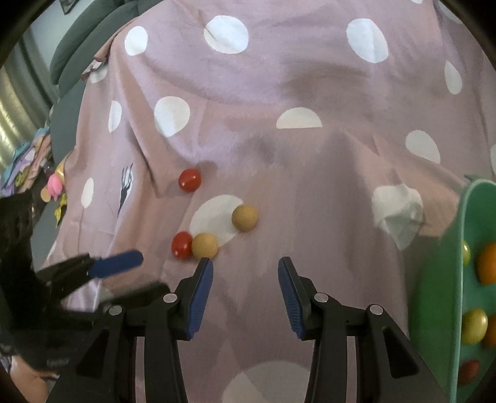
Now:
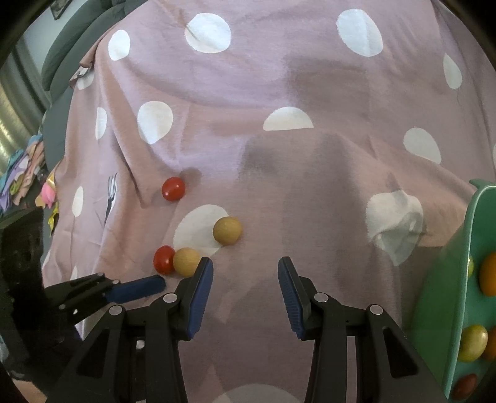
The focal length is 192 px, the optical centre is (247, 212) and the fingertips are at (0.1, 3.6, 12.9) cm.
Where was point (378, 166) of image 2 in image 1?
[381, 162]
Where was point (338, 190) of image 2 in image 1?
[346, 182]
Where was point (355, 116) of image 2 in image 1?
[360, 116]
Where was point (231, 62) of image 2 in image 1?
[247, 63]
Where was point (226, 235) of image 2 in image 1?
[243, 221]
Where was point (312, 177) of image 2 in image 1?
[321, 171]
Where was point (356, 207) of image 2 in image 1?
[362, 196]
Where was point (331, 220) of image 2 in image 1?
[339, 208]
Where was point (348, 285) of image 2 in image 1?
[356, 267]
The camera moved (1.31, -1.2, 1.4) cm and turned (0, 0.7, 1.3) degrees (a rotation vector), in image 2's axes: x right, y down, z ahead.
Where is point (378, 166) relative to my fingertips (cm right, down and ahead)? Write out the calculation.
In image 1: (381, 162)
Lens distortion: too large to triangulate
Depth by eye ≈ 15.0 cm
Right of the camera ≈ 12.7 cm
Down from the camera ≈ -4.5 cm
From the fingertips = (right, down, depth) - fingertips = (12.7, -4.5, 15.0) - (0.1, 3.6, 12.9) = (12.6, -8.1, 2.1) cm
Between the fingers? no
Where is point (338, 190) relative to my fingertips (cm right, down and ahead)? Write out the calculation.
In image 1: (346, 182)
Lens distortion: too large to triangulate
Depth by eye ≈ 15.3 cm
Right of the camera ≈ 8.0 cm
Down from the camera ≈ -1.9 cm
From the fingertips = (right, down, depth) - fingertips = (8.0, -1.9, 15.3) - (0.1, 3.6, 12.9) = (7.9, -5.5, 2.4) cm
Between the fingers? no
